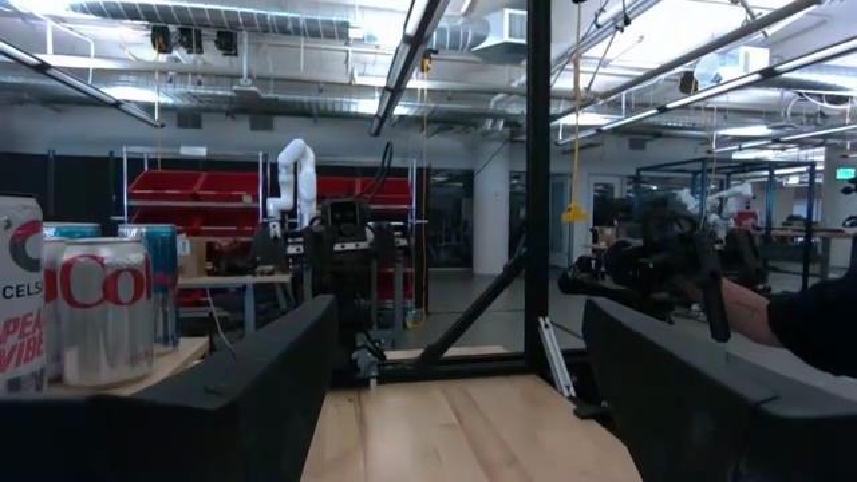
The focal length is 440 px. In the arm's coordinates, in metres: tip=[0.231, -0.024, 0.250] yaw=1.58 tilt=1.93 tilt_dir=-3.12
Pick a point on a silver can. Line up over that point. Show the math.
Silver can: at (55, 243)
Spot straight below the gripper: below the image
Gap right in the image ≈ -0.319 m
Gap up in the image ≈ 0.239 m
Image right, in the arm's axes = (cos(yaw), sin(yaw)) = (cos(1.58), sin(1.58)) = (-0.009, 1.000)
Image up, in the arm's axes = (-sin(yaw), cos(yaw)) = (-1.000, -0.009)
Move = gap right × image right + gap up × image up = -0.319 × (-0.009, 1.000) + 0.239 × (-1.000, -0.009) = (-0.236, -0.321) m
Goal = tip + move = (0.231, -0.024) + (-0.236, -0.321) = (-0.005, -0.345) m
Distance to move = √((-0.236)² + (-0.321)²) = 0.398 m
Lined up to begin with (within 0.02 m)? 0.398 ≥ 0.02, so no
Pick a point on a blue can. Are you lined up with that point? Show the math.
Blue can: at (158, 236)
Spot straight below the gripper: below the image
Gap right in the image ≈ -0.291 m
Gap up in the image ≈ 0.328 m
Image right, in the arm's axes = (cos(yaw), sin(yaw)) = (cos(1.58), sin(1.58)) = (-0.009, 1.000)
Image up, in the arm's axes = (-sin(yaw), cos(yaw)) = (-1.000, -0.009)
Move = gap right × image right + gap up × image up = -0.291 × (-0.009, 1.000) + 0.328 × (-1.000, -0.009) = (-0.325, -0.294) m
Goal = tip + move = (0.231, -0.024) + (-0.325, -0.294) = (-0.094, -0.318) m
Distance to move = √((-0.325)² + (-0.294)²) = 0.438 m
Lined up (within 0.02 m)? 0.438 ≥ 0.02, so no
